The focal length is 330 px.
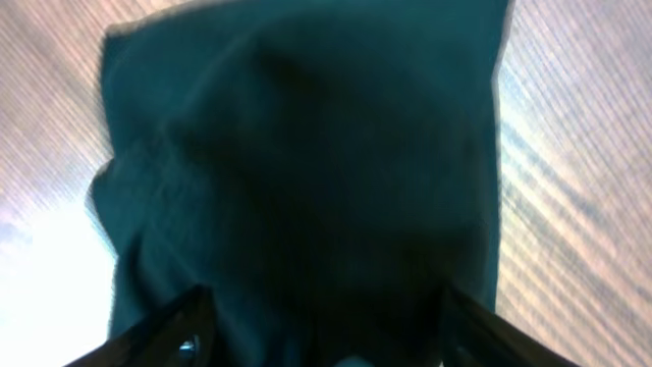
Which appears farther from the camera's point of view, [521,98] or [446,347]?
[521,98]

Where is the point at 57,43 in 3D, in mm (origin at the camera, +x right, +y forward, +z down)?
(-149, 183, -78)

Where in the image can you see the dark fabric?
(305, 153)

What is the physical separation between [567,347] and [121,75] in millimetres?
315

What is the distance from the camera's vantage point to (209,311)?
9.1 centimetres

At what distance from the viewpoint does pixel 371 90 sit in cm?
16.4

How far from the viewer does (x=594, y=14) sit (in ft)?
0.58

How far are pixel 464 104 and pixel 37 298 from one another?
0.941 ft

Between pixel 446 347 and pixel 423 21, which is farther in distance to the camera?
pixel 423 21

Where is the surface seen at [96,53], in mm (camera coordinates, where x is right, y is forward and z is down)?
(-128, 184, -72)

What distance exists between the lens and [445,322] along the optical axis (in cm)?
8.6

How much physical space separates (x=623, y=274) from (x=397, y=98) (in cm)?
18.0

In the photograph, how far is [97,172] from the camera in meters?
0.20

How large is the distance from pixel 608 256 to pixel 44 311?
35.7cm

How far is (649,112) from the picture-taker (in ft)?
0.60

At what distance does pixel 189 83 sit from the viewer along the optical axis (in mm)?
170

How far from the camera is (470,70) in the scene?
0.585ft

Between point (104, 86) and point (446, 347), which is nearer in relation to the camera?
point (446, 347)
